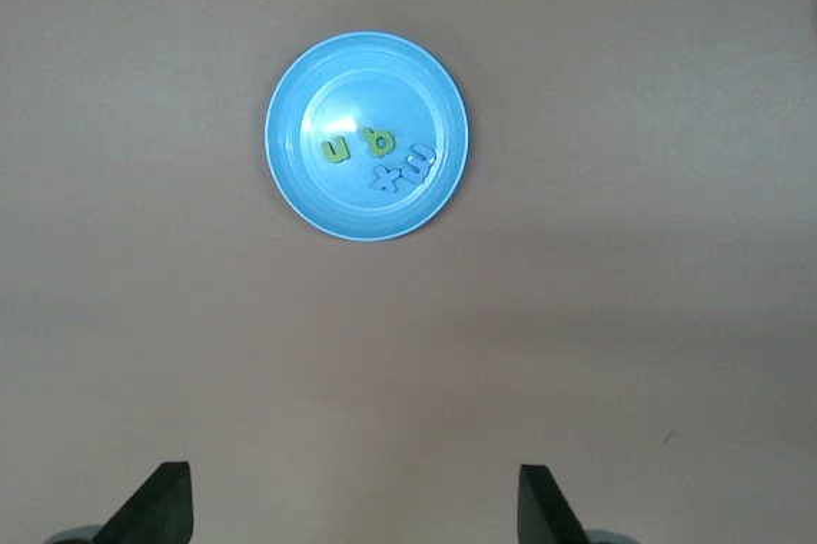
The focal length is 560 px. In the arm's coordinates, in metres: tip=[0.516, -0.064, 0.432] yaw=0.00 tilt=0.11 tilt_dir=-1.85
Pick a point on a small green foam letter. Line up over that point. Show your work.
Small green foam letter: at (379, 141)
Where the gripper would land: (391, 267)
Error right in the image ~ -0.008 m
Error up in the image ~ 0.130 m
Image right, in the arm's axes = (cos(yaw), sin(yaw)) = (cos(0.00), sin(0.00)) = (1.000, 0.000)
Image up, in the arm's axes = (-sin(yaw), cos(yaw)) = (0.000, 1.000)
Move = error right * image right + error up * image up = -0.008 * (1.000, 0.000) + 0.130 * (0.000, 1.000) = (-0.008, 0.130) m
New position = tip + move = (0.516, -0.064) + (-0.008, 0.130) = (0.508, 0.066) m
Length of the move = sqrt((-0.008)**2 + 0.130**2) = 0.130 m
Lined up before moving (within 0.02 m)? 0.130 >= 0.02, so no
